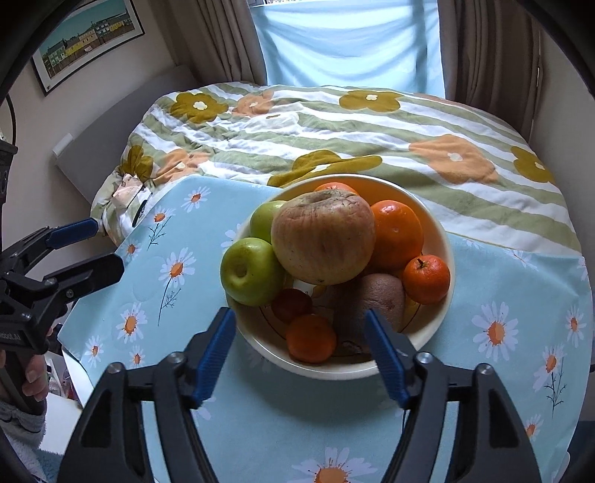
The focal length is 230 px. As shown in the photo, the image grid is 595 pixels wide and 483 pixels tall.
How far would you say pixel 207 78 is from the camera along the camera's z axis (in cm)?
111.5

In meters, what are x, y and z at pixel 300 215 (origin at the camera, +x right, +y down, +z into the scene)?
(0.001, -0.023, 0.134)

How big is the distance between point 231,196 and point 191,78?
150.7 centimetres

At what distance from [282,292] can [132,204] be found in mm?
908

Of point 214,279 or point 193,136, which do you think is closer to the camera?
point 214,279

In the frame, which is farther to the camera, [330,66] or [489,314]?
[330,66]

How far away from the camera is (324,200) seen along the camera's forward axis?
0.144 meters

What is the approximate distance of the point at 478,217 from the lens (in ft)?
1.334

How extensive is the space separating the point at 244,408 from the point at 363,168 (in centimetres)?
53.5

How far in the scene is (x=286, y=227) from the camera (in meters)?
0.139

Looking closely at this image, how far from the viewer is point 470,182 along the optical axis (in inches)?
17.70

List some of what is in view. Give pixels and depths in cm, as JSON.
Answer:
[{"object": "cream bowl", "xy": [444, 238], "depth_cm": 16.9}, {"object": "small orange", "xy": [311, 338], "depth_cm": 14.9}, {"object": "brown kiwi", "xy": [379, 297], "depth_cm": 14.9}, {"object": "big wrinkled yellow-brown apple", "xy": [324, 238], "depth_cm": 13.0}, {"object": "mandarin", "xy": [426, 279], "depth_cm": 14.1}, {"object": "daisy tablecloth", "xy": [156, 282], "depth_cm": 25.7}]

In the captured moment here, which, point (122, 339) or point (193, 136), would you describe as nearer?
point (122, 339)

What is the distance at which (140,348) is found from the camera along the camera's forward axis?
20.9 cm

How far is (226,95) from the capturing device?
1.049 meters

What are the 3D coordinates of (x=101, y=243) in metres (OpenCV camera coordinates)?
(-0.950, -0.050, 0.799)

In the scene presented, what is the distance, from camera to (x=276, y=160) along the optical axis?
66.1 centimetres

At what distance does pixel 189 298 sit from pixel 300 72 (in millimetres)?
1513
